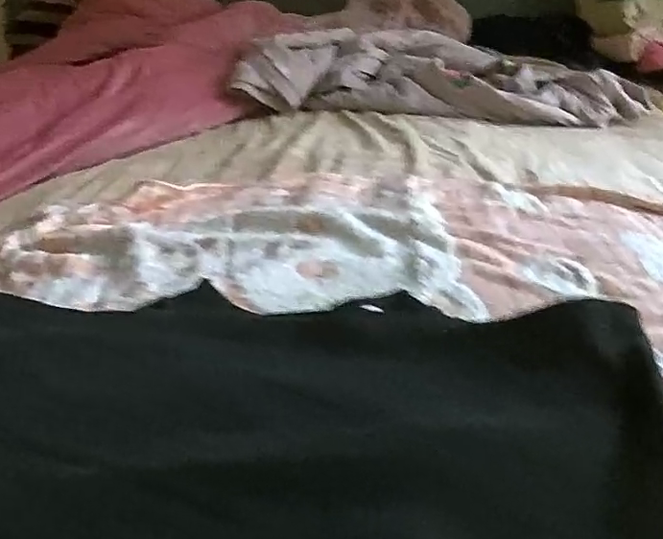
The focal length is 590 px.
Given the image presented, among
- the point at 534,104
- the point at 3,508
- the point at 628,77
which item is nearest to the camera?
the point at 3,508

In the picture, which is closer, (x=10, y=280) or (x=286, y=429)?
(x=286, y=429)

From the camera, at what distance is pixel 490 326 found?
1.089ft

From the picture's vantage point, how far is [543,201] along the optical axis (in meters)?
0.588

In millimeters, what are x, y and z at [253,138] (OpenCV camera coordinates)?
(-110, -198, 862)

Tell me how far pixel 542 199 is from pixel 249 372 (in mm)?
412

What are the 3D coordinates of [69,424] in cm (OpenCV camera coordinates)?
(-13.1, 7.4, 26.6)

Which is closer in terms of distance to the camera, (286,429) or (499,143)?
(286,429)

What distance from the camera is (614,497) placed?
0.221 meters

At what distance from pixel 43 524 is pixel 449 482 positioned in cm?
17.3

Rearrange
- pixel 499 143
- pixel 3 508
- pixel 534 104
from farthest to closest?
pixel 534 104 → pixel 499 143 → pixel 3 508

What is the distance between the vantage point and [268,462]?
248 mm

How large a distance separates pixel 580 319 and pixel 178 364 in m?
0.228

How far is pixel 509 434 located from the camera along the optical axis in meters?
0.251

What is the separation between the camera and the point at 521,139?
811mm

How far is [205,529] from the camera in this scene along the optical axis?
0.698ft

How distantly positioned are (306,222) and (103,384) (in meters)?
0.263

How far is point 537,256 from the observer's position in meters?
0.468

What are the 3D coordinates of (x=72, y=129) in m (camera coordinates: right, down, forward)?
(-0.389, -0.236, 0.844)

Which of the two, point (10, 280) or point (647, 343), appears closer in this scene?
point (647, 343)

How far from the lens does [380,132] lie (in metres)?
0.832

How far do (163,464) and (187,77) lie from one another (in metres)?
0.852

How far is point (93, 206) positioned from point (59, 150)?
0.252m
